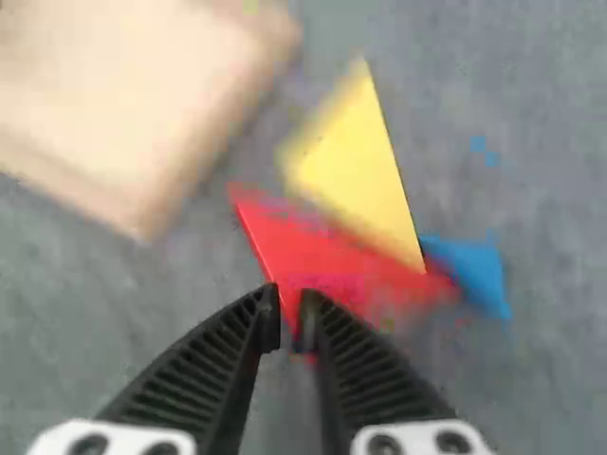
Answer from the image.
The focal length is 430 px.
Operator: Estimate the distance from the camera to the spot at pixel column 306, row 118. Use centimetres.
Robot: 14.6 cm.
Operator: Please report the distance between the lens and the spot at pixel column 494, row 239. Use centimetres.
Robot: 15.3 cm.
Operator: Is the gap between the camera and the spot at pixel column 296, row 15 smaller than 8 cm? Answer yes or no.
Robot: No.
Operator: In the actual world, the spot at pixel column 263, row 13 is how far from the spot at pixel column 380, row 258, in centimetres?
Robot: 9.3 cm.
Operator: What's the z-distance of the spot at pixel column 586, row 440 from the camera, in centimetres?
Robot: 15.4 cm.
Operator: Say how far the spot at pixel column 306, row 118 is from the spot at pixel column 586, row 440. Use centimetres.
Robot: 15.3 cm.
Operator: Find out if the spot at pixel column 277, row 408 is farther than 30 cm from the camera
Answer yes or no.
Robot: No.
